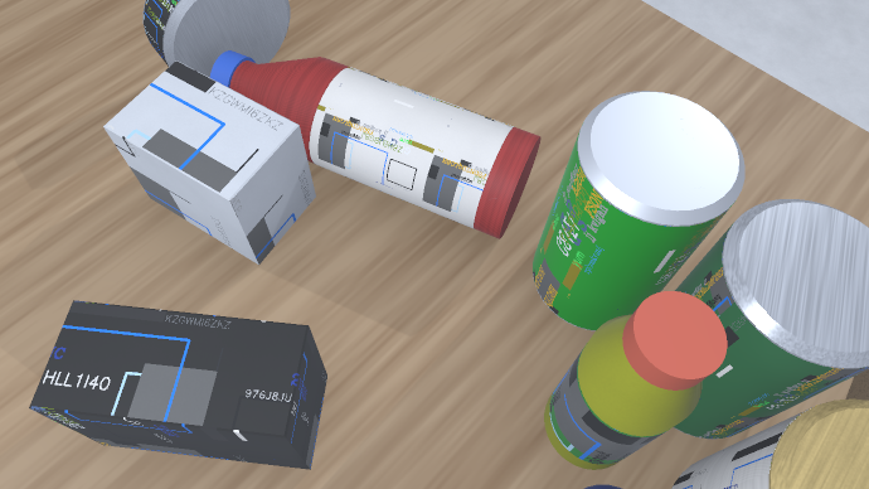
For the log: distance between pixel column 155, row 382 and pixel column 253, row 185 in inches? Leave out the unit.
4.0
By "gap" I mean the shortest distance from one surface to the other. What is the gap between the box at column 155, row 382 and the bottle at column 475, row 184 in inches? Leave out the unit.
3.9
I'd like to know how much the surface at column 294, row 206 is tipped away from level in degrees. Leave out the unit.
90
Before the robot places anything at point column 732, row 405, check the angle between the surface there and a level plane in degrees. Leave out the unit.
90
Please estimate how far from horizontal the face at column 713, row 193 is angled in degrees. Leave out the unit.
1
